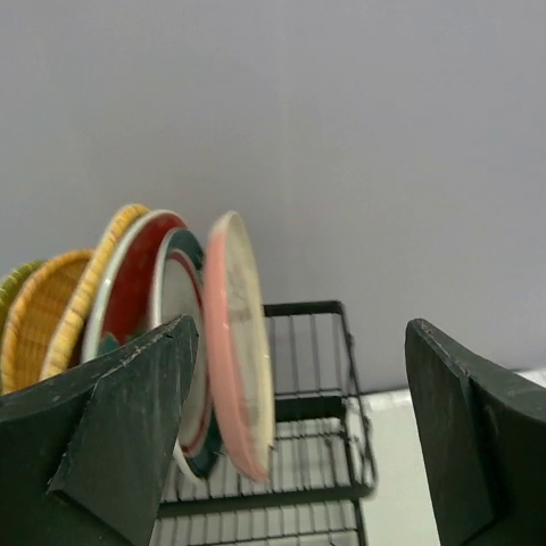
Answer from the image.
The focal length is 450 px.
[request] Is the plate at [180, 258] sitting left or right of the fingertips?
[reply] left
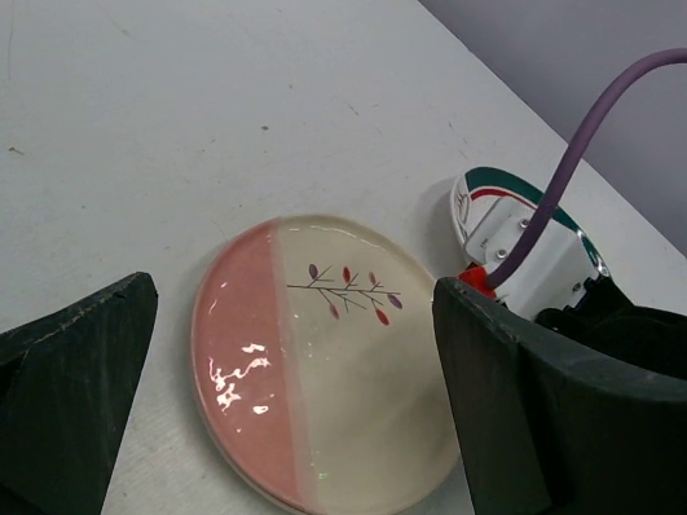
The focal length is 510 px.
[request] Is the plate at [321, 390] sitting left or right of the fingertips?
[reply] right
